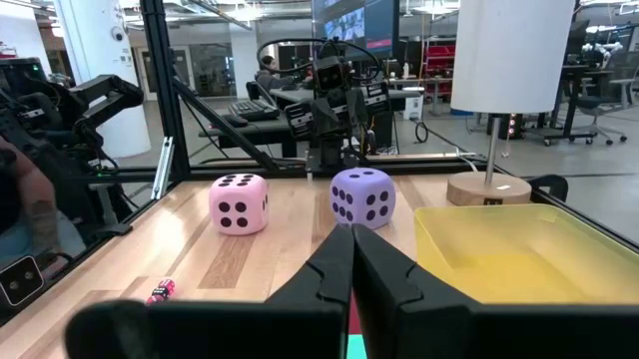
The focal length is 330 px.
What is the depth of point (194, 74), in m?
4.553
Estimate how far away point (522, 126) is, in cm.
460.1
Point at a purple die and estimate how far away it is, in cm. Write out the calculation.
Position in the image: (362, 189)
Opposite edges: (330, 190), (395, 203)
Span in the image = sqrt((395 - 330)^2 + (203 - 190)^2) = 66 px
Actual span: about 10.5 cm
Distance from the camera = focal length * actual span / span in the image = 330 * 10.5 / 66 = 52.5 cm
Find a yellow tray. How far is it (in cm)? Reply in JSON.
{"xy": [517, 254], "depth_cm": 43.2}
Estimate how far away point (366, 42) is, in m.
1.093
